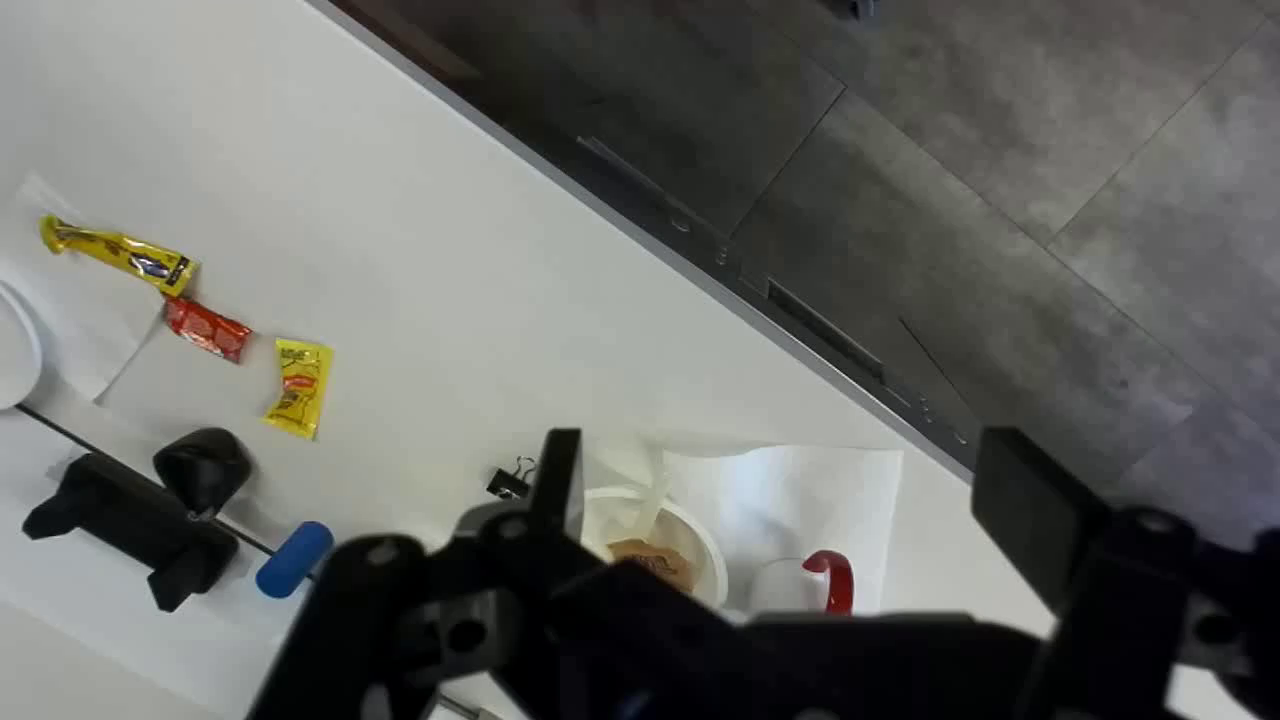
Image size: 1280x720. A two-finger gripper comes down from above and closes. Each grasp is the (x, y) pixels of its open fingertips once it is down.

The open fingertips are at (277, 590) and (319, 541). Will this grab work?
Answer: Yes

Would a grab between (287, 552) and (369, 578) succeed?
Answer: No

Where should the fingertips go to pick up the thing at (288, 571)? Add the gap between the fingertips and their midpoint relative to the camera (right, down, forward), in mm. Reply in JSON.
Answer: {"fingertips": [[245, 540], [337, 580]], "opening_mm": 75, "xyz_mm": [-271, 151, 562]}

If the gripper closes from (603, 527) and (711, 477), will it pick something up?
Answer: Yes

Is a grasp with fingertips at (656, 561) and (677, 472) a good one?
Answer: No

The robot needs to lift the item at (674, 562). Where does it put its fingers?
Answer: [[648, 568], [697, 484]]

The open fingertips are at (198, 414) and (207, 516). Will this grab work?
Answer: Yes

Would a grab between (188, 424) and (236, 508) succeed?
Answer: Yes

